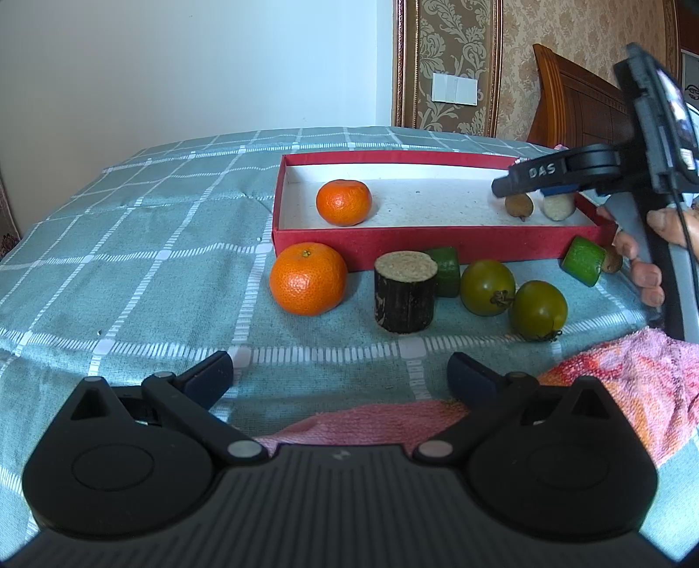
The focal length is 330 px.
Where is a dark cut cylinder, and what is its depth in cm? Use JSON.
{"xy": [404, 292], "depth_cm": 16.0}
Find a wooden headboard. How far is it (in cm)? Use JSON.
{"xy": [576, 104], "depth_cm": 92.6}
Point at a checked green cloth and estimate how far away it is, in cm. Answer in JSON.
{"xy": [131, 262], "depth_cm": 23.4}
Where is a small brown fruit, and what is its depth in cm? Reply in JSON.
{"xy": [519, 205], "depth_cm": 28.8}
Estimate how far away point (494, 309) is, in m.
0.172
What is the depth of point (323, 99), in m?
0.823
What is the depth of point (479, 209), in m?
0.311
